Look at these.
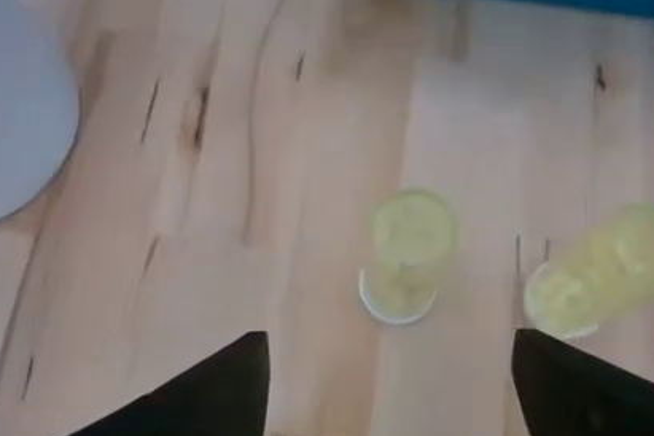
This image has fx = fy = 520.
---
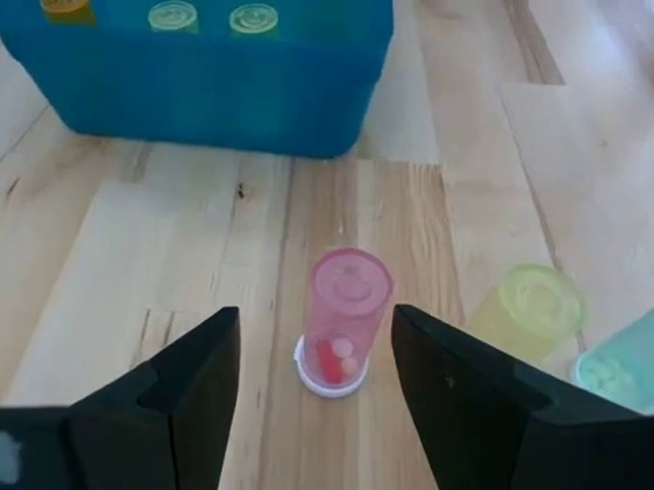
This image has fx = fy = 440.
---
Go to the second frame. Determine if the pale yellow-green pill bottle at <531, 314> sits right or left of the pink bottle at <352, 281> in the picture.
right
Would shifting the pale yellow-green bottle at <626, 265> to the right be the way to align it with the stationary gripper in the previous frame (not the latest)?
no
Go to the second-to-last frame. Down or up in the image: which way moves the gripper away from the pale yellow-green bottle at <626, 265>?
down
